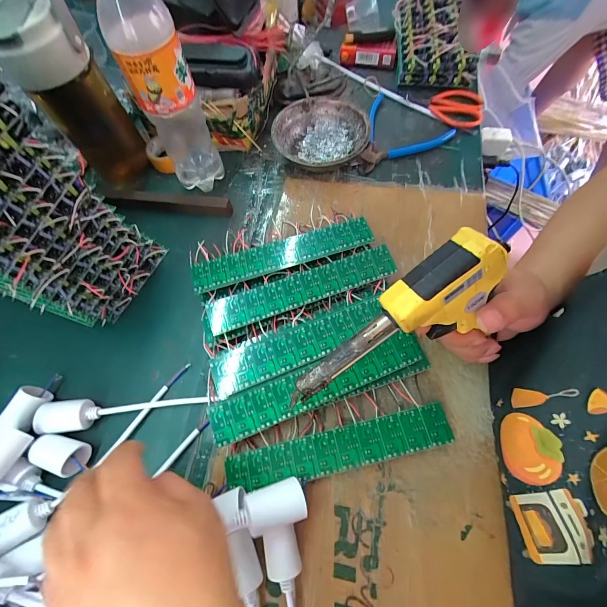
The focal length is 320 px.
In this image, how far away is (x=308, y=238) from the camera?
36.1 cm

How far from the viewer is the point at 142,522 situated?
16.5 cm

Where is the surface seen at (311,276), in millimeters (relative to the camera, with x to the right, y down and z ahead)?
(8, -29, 341)

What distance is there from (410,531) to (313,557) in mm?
85

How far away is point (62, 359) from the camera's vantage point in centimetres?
35.7

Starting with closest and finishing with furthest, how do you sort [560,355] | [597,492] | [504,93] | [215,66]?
1. [597,492]
2. [560,355]
3. [215,66]
4. [504,93]

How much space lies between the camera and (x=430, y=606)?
0.252 m

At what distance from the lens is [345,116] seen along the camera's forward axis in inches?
17.73

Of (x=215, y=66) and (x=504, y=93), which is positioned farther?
(x=504, y=93)

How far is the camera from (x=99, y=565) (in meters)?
0.152

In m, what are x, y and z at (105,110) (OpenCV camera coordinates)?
(-0.253, -0.247, 0.407)

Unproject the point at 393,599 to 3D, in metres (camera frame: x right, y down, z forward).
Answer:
(0.071, 0.236, 0.253)

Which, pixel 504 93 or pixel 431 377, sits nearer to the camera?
pixel 431 377

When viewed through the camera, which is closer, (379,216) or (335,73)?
(379,216)

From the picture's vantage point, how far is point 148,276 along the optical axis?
1.283ft

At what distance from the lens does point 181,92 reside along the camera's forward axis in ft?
1.048

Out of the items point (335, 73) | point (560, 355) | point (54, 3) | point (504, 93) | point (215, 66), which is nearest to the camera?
point (560, 355)

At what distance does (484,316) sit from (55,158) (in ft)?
1.195

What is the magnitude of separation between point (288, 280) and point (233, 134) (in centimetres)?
25.0

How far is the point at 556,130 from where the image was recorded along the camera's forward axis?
150.8 cm

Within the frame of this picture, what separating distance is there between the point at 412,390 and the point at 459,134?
37.3 centimetres

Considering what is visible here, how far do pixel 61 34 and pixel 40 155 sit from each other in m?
0.153

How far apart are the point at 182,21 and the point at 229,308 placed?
43.3 centimetres
